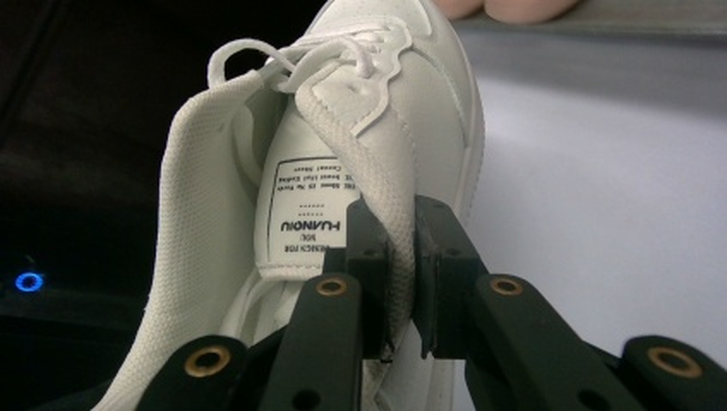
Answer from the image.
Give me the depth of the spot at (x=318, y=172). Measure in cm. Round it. 14 centimetres
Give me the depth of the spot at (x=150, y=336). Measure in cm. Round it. 10 centimetres
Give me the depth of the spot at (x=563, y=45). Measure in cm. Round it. 29 centimetres
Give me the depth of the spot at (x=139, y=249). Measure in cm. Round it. 133 centimetres
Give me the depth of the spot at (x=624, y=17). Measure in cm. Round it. 26 centimetres
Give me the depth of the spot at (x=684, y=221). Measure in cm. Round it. 20 centimetres
